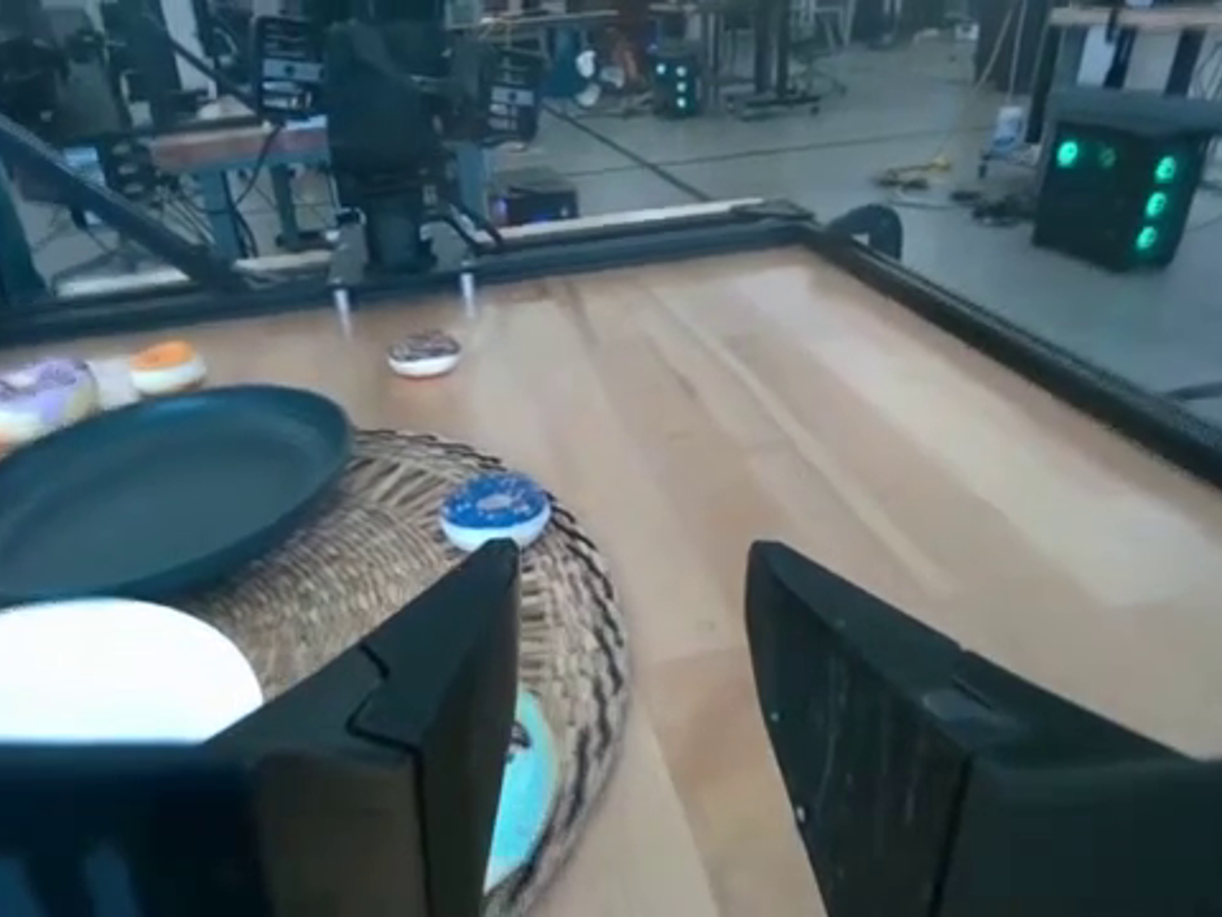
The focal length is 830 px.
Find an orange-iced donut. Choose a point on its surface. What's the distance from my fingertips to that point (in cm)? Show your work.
Where the fingertips would meet: at (637, 602), depth: about 10.9 cm
Orange-iced donut: at (164, 368), depth: about 56.4 cm
Forward = object depth - fingertip depth = 56.4 - 10.9 = 45.5 cm
Right of the fingertips: about -27.8 cm
Down from the fingertips: about -8.2 cm
Distance = sqrt(forward^2 + right^2 + down^2) = sqrt(45.5^2 + (-27.8)^2 + (-8.2)^2) = 53.9 cm
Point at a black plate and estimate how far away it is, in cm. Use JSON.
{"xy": [123, 510], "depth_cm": 41.1}
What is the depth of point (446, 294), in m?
0.73
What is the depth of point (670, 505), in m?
0.41
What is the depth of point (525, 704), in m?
0.29
